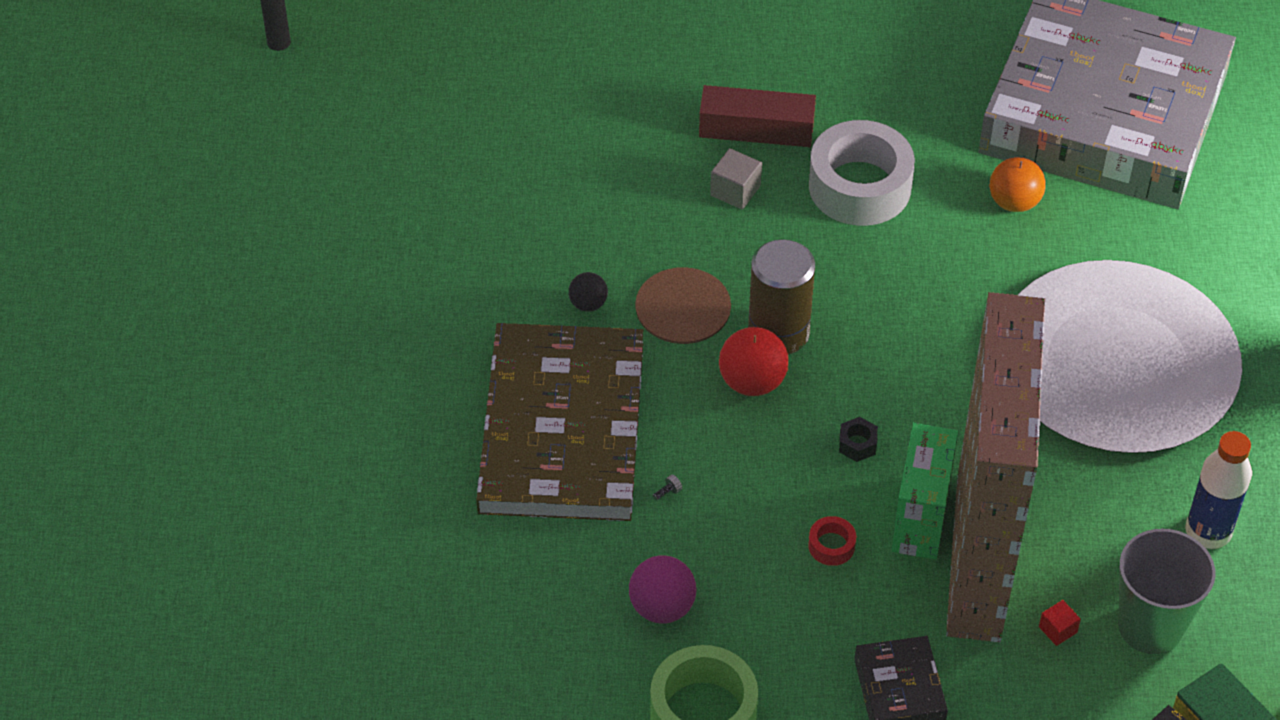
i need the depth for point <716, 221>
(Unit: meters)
2.90 metres.
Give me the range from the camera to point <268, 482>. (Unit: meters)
2.68 metres.
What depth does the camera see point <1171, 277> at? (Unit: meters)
2.83 metres.
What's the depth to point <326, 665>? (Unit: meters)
2.55 metres.
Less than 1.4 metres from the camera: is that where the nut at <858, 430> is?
Nope.
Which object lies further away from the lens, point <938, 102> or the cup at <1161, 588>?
Point <938, 102>.
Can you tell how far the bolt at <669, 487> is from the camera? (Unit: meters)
2.66 metres.
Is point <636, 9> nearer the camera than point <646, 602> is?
Nope.
